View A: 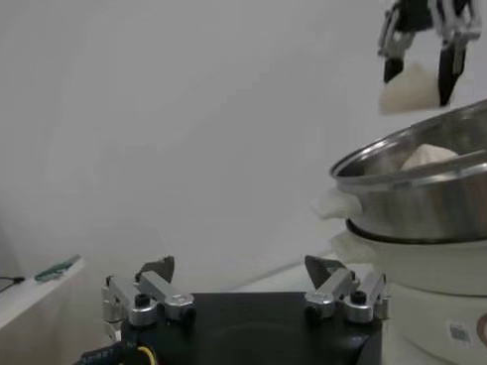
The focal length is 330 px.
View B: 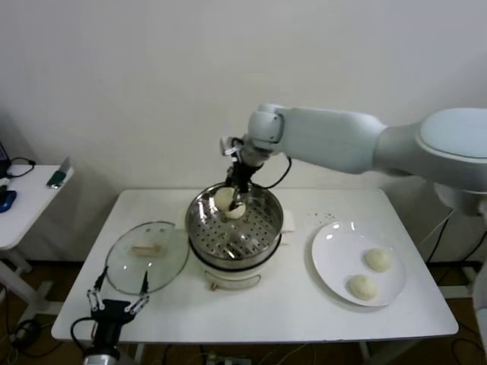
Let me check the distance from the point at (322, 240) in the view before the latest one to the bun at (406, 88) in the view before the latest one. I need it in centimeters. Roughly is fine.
43
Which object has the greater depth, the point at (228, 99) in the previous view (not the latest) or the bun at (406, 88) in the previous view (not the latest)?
point at (228, 99) in the previous view (not the latest)
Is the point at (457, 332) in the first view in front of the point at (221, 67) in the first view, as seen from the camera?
Yes
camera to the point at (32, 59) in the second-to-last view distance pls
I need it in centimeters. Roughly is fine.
69
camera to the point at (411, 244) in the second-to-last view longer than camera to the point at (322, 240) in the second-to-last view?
No
